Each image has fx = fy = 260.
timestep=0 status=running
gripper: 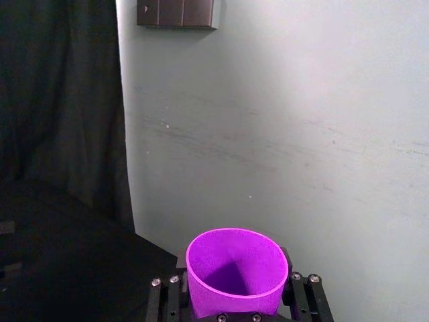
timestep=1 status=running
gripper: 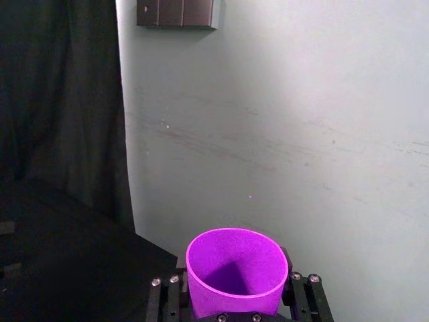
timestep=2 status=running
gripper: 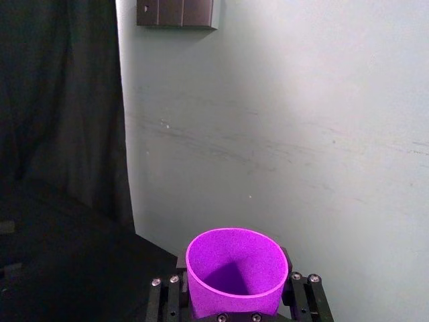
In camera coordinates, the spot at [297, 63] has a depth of 618mm.
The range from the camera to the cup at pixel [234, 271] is 159mm.
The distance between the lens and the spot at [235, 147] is 752mm.
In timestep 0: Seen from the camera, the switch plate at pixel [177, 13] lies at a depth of 718mm.
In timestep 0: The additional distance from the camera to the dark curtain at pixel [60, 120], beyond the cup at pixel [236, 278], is 670mm.
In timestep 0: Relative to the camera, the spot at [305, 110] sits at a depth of 632mm.
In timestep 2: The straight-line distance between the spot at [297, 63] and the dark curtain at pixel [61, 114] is 713mm.
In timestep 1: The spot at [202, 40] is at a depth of 734mm.
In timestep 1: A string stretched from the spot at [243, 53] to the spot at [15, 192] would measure 719mm.
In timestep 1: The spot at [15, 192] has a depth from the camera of 715mm.
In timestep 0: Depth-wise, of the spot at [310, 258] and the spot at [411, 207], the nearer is the spot at [411, 207].
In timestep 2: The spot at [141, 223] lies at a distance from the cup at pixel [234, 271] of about 974mm.
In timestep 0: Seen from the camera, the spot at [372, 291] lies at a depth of 647mm.
